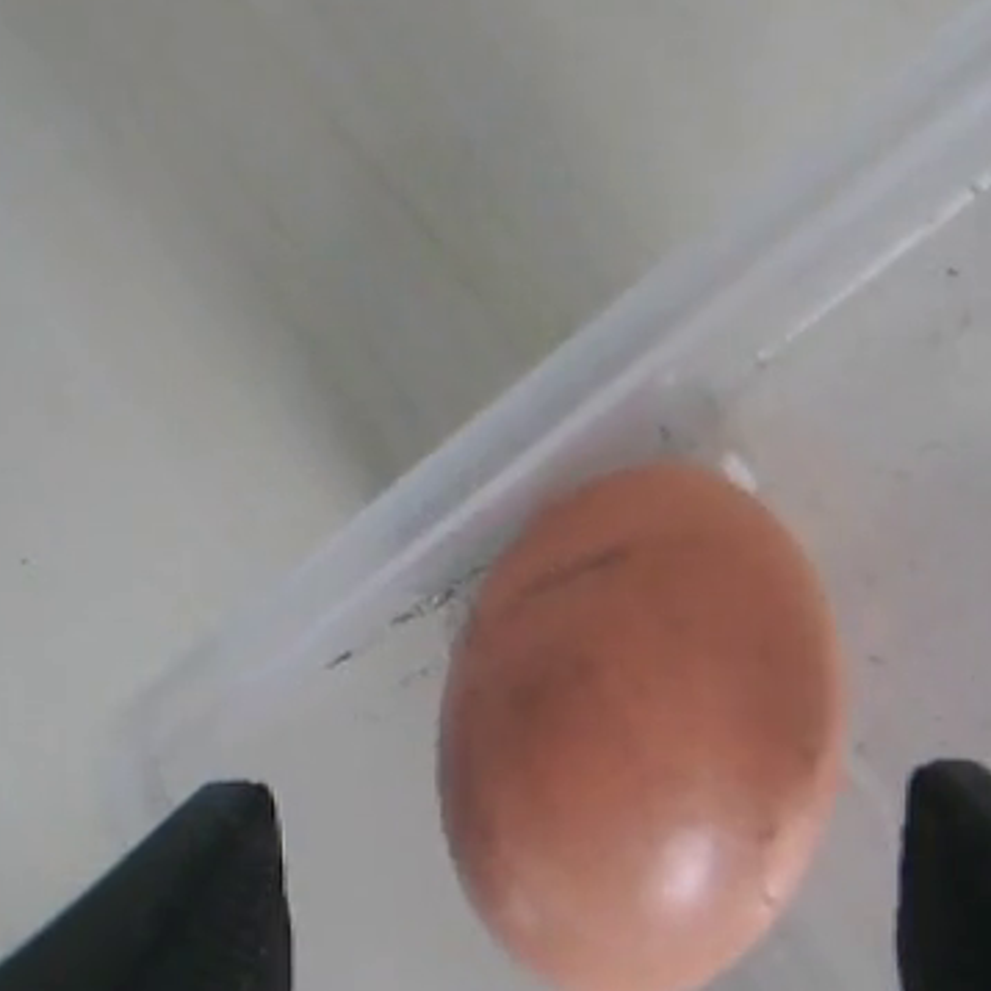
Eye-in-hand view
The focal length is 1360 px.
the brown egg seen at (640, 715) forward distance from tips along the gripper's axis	0.011 m
